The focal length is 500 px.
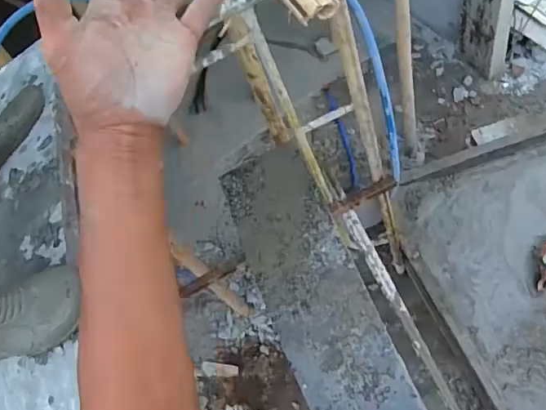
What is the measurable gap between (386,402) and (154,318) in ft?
3.831

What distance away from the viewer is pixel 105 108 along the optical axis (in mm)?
304

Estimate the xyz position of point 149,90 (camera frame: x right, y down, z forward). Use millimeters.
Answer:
(-84, -75, 320)

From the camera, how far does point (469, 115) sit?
2729mm

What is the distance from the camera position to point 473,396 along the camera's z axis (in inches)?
78.66

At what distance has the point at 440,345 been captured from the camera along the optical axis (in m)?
2.112

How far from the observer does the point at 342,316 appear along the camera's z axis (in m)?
1.461

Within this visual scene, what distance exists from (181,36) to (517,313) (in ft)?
6.767

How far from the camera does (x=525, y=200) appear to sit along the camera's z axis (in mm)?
2230

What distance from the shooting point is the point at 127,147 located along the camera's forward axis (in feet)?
1.046

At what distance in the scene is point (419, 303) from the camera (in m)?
2.231

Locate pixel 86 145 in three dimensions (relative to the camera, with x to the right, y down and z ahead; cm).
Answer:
(-12.5, -4.0, 31.3)

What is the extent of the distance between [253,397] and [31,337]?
74.32 inches

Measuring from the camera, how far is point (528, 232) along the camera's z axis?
2121 millimetres

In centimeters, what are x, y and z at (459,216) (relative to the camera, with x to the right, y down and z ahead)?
(87.0, 4.9, 224.1)
